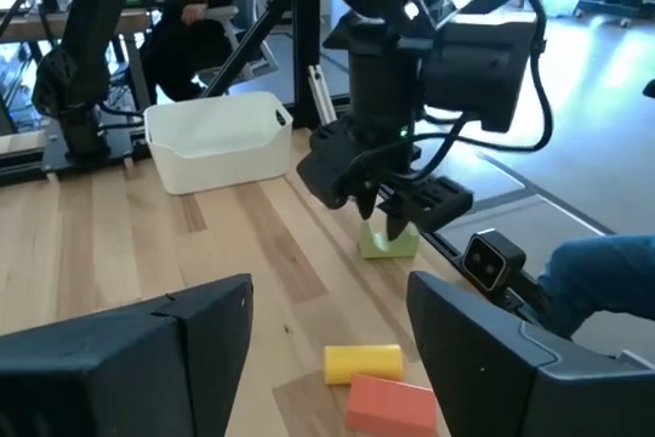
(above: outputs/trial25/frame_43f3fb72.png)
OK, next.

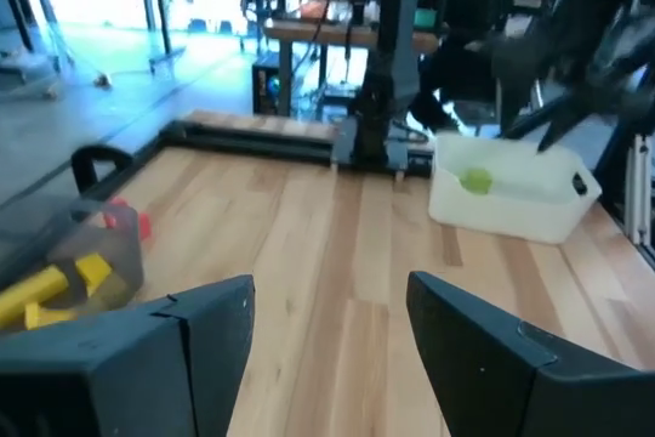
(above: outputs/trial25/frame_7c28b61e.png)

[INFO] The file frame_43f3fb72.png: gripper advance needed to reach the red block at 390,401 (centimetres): 12
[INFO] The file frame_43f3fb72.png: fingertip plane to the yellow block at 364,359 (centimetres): 16
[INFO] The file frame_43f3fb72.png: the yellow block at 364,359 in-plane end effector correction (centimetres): 4 right and 15 down
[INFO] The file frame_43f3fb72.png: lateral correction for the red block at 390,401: right
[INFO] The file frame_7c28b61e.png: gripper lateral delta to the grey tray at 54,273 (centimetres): 27 left
